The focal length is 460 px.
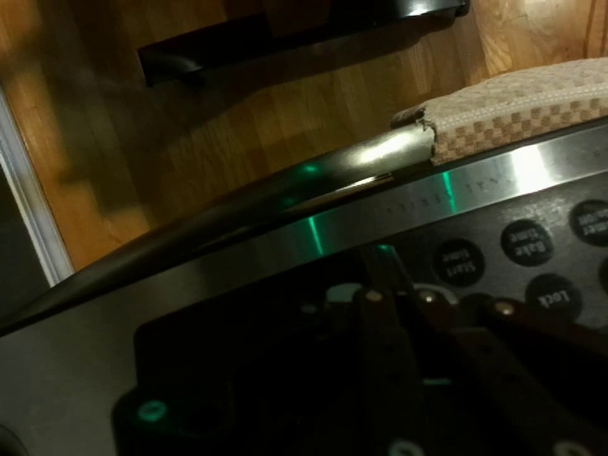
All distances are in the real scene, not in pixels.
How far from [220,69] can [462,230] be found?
3.037ft

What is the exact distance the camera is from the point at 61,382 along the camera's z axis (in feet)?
0.592

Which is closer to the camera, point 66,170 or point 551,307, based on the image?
point 551,307

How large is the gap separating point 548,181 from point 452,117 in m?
0.153

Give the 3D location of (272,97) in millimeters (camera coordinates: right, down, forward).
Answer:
(-70, -284, 1012)

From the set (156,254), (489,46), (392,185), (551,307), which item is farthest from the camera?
(489,46)

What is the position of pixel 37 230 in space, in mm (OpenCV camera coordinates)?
(-582, 5, 992)

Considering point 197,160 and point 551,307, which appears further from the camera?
point 197,160

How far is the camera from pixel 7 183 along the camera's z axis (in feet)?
3.110

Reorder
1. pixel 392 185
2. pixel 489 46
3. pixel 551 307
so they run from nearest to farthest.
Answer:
pixel 551 307
pixel 392 185
pixel 489 46

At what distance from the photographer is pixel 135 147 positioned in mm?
1031

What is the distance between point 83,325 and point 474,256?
156 mm

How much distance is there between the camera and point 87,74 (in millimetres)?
1006

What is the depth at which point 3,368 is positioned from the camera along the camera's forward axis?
0.609ft

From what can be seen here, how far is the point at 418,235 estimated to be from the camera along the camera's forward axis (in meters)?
0.179

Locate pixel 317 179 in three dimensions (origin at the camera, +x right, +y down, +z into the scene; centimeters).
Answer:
(0.9, -3.4, 32.5)

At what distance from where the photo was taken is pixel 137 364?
0.179 m

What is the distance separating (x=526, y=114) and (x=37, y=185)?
1.044 metres

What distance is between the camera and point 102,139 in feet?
3.373

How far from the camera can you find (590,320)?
0.530ft

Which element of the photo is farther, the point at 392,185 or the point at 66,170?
the point at 66,170

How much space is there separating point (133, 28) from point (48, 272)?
1.833 ft

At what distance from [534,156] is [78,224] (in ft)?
3.516
